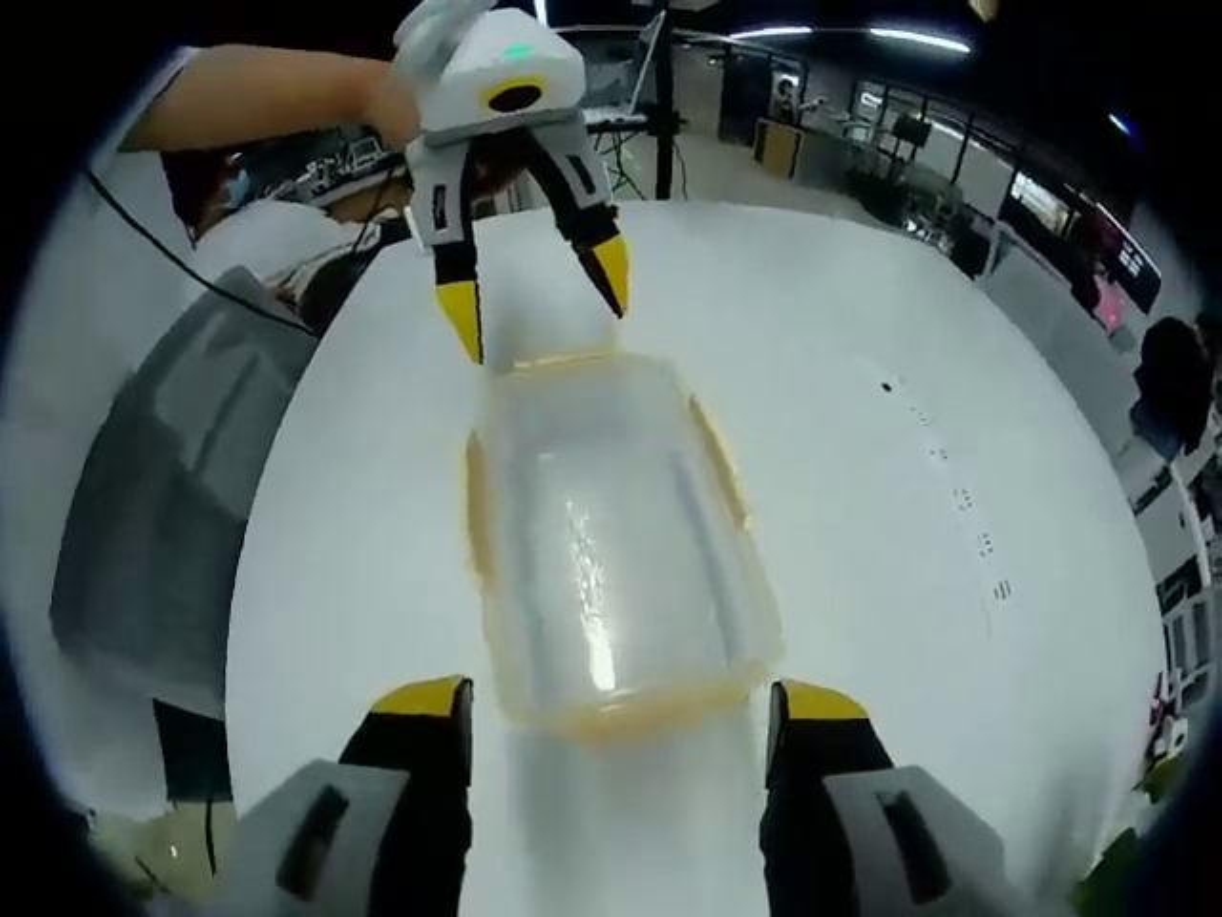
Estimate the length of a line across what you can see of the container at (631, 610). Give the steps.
Real size ≈ 16.7 cm
Opposite edges: (478, 571), (747, 515)
Apparent size = √((747 - 478)² + (571 - 515)²) = 275 px
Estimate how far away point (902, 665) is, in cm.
18.2
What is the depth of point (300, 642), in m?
0.192
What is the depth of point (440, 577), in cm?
22.1
